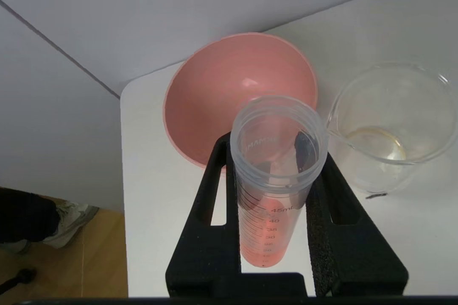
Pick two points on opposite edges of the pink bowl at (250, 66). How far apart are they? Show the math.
Actual span: about 14.9 cm
Edges: (165, 128), (302, 54)
Span in pixels = sqrt((302 - 165)^2 + (128 - 54)^2) = 156 px
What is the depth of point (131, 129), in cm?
37.0
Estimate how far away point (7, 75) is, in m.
0.336
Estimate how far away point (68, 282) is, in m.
1.149
